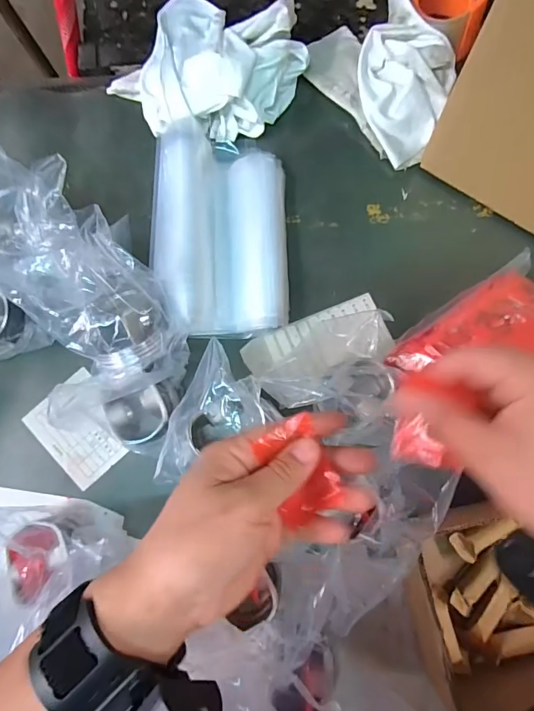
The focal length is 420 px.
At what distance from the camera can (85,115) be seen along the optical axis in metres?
0.526

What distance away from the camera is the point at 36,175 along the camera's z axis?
39.2 cm

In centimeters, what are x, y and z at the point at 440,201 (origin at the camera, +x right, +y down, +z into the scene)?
(20.0, -17.5, 48.2)

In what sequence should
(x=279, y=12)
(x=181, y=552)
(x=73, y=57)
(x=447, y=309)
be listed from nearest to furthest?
(x=181, y=552), (x=447, y=309), (x=279, y=12), (x=73, y=57)

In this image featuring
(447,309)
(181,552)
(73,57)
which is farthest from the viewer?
(73,57)

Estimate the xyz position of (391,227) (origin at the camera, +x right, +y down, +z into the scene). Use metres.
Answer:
(0.142, -0.144, 0.478)

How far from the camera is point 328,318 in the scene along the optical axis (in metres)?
0.464

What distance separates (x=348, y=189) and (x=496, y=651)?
495mm

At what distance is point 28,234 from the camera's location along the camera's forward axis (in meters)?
0.372

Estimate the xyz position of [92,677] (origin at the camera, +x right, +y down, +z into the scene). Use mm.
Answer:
(-76, 141, 180)

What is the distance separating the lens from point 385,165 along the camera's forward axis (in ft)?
1.621

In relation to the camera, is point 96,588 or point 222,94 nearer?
point 96,588

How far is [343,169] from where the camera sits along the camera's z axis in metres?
0.501

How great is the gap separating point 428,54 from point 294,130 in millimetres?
167

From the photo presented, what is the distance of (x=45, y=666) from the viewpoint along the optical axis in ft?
0.598

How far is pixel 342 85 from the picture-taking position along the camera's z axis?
1.606ft

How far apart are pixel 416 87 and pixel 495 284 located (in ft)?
0.773

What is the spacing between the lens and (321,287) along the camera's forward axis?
47.1cm

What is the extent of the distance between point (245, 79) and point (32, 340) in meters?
0.366

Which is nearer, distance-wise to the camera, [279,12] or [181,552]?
[181,552]

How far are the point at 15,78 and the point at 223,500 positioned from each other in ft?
6.698

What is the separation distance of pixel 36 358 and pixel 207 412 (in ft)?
0.673

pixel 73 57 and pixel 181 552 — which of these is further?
pixel 73 57
